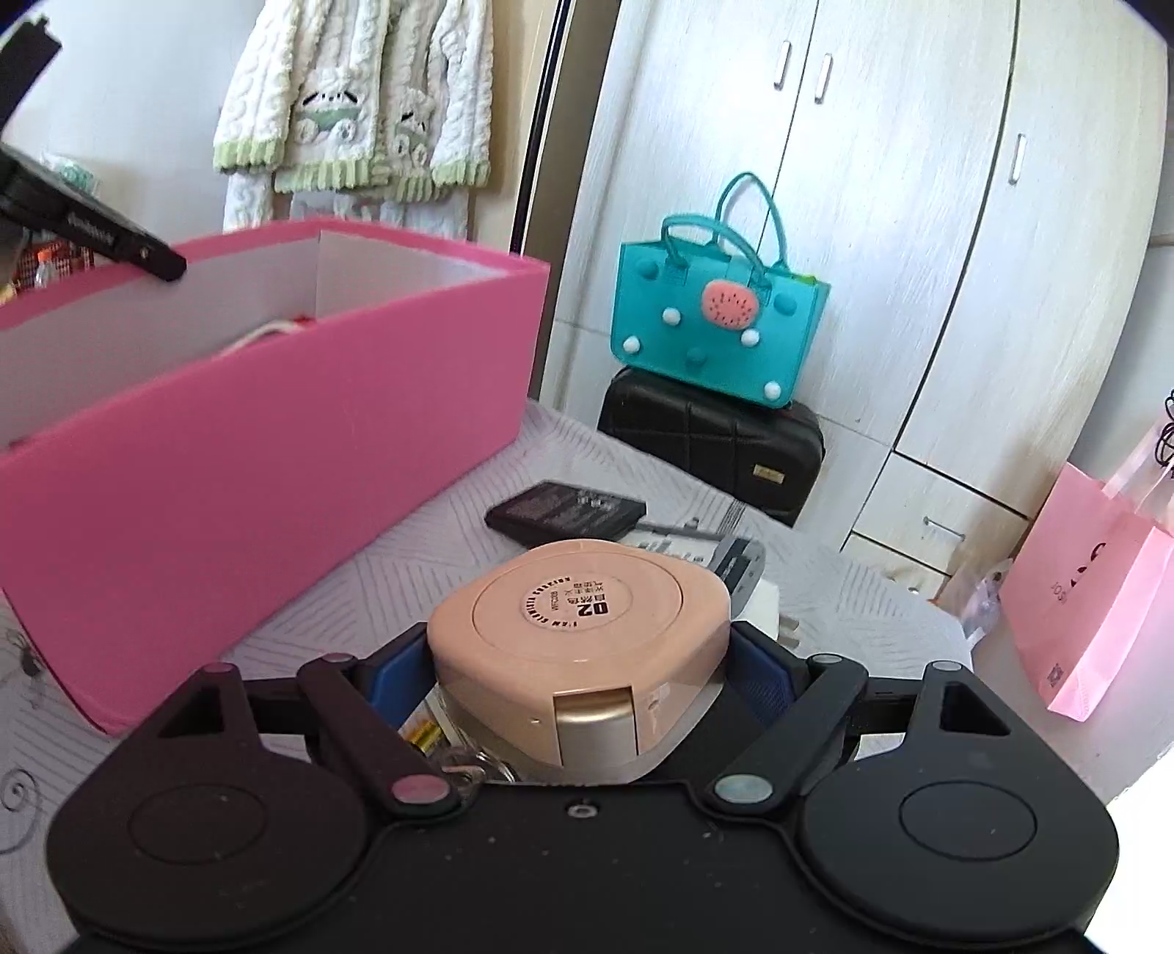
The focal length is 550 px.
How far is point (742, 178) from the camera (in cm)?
76.8
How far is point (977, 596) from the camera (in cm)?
81.8
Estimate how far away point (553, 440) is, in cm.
33.5
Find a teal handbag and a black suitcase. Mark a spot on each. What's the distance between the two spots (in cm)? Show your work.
Teal handbag: pixel (703, 316), depth ≈ 72.6 cm
Black suitcase: pixel (764, 455), depth ≈ 76.8 cm
Gap across the image ≈ 21.6 cm
Depth gap = 76.8 - 72.6 = 4.2 cm
Straight-line distance = sqrt(gap across the image^2 + depth gap^2) = sqrt(21.6^2 + 4.2^2) = 22.0 cm
